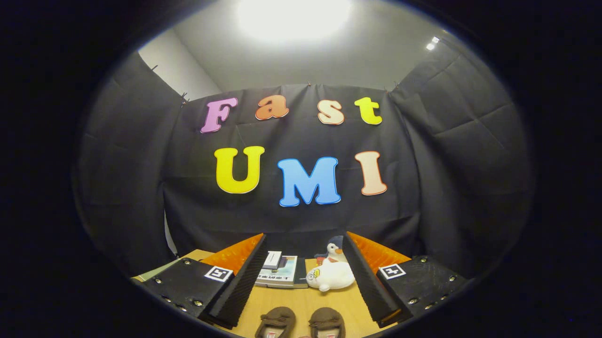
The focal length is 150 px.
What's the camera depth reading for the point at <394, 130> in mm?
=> 946
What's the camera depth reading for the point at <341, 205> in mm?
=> 866
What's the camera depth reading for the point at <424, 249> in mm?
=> 622
